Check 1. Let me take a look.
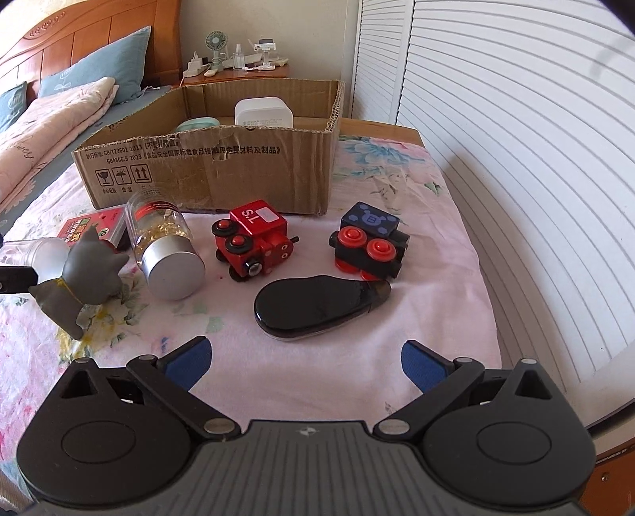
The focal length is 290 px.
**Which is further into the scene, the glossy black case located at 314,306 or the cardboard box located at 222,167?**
The cardboard box

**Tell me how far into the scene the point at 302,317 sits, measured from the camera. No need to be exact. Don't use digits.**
Seventeen centimetres

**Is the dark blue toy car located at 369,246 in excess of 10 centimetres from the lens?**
Yes

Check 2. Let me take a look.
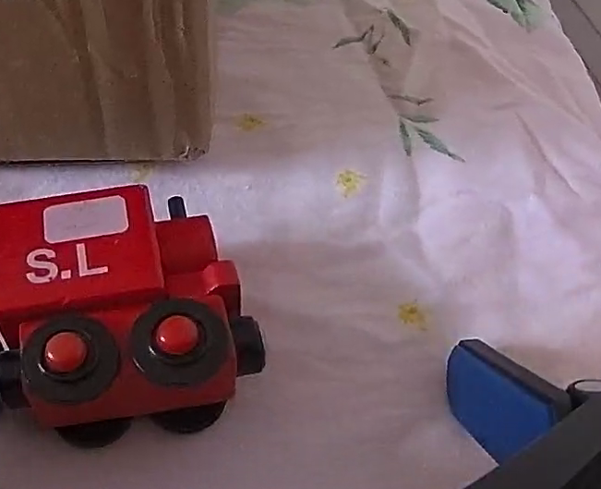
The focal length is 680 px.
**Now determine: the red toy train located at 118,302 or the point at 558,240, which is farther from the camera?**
The point at 558,240

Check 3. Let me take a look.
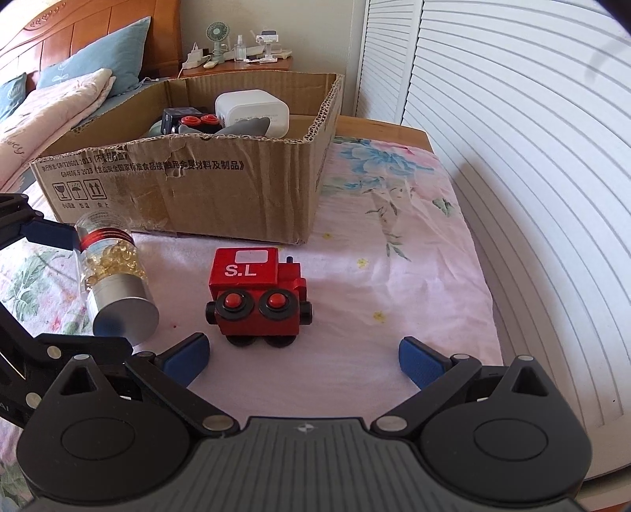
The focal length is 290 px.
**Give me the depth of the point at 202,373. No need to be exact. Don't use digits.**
Fourteen centimetres

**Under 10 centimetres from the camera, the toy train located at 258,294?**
No

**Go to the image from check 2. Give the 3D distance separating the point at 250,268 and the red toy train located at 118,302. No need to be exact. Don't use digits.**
Four centimetres

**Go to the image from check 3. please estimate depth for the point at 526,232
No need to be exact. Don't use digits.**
Twenty-eight centimetres

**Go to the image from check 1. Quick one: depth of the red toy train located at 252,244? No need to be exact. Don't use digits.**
Nineteen centimetres

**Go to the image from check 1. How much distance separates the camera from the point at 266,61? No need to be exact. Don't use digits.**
One hundred seven centimetres

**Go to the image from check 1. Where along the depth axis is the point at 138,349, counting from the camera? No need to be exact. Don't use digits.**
Sixteen centimetres

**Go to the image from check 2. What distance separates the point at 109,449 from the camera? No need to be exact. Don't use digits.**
Fourteen centimetres

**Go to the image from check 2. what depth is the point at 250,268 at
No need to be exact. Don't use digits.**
Seventeen centimetres

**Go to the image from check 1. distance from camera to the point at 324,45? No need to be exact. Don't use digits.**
One hundred sixteen centimetres

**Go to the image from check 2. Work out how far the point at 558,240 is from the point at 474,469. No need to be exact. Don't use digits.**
Seven centimetres

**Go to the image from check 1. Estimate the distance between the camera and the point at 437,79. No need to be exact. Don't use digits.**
Forty-six centimetres

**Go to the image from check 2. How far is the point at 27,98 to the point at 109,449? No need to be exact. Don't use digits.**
Eight centimetres

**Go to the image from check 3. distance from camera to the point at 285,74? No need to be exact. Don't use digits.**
Thirty-one centimetres

